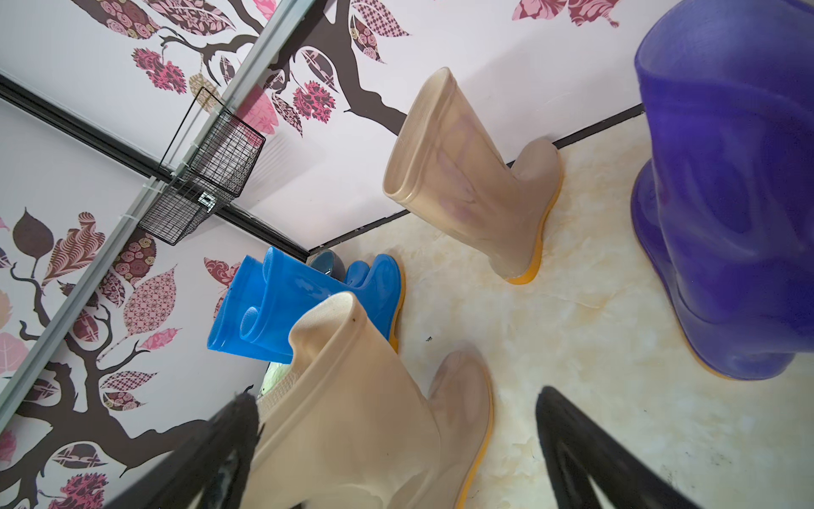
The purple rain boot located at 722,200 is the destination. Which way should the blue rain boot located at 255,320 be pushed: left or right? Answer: right
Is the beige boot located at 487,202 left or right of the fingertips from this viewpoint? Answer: right
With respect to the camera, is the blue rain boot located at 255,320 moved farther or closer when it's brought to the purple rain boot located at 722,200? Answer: closer
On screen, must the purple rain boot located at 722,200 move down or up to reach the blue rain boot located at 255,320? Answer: down
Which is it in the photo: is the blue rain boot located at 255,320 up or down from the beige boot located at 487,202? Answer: down
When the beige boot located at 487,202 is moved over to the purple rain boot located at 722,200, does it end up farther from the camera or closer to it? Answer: closer
